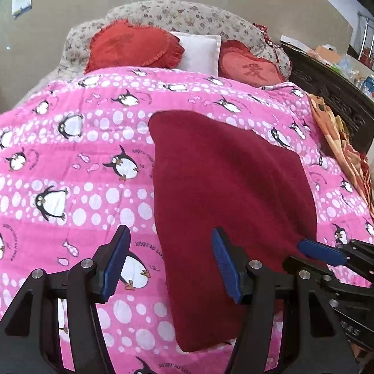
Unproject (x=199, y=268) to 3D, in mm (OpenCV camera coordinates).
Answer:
(12, 70, 143)

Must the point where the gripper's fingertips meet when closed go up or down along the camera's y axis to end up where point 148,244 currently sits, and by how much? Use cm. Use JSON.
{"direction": "down", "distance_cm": 2.7}

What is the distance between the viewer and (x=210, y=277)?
0.455ft

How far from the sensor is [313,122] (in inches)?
17.41

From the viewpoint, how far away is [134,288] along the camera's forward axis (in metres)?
0.15

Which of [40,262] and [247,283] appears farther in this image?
[40,262]

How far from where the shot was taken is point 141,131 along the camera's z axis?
263 millimetres

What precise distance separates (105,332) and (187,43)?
35.88 inches

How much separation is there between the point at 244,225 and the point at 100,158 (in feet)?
0.69

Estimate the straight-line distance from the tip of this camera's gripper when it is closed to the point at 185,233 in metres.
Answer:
0.03

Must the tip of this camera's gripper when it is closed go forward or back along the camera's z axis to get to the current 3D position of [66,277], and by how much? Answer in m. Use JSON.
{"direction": "back", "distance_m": 0.071}

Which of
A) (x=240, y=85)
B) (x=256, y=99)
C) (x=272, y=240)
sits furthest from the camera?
(x=240, y=85)

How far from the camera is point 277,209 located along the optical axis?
0.17 m

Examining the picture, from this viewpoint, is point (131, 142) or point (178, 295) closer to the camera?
point (178, 295)

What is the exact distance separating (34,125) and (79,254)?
26.3 cm

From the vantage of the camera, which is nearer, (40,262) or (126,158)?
(40,262)

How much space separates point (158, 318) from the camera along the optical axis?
14.0 centimetres

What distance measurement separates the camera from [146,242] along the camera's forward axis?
0.18m

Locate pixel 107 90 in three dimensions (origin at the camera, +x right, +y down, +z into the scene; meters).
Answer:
(-0.149, -0.188, 0.282)

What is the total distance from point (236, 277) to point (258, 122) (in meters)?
0.29

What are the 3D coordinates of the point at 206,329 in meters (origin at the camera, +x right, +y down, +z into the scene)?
(0.020, 0.123, 0.117)

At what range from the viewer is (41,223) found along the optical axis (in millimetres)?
161

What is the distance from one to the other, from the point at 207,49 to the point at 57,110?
718mm

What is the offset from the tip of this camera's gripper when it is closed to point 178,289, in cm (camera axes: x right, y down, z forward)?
(0.7, 5.5, 0.7)

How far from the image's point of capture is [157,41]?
0.51 m

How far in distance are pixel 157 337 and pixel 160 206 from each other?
5.34 inches

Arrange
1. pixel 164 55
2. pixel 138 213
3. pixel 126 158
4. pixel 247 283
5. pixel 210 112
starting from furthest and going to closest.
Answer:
1. pixel 164 55
2. pixel 210 112
3. pixel 126 158
4. pixel 138 213
5. pixel 247 283
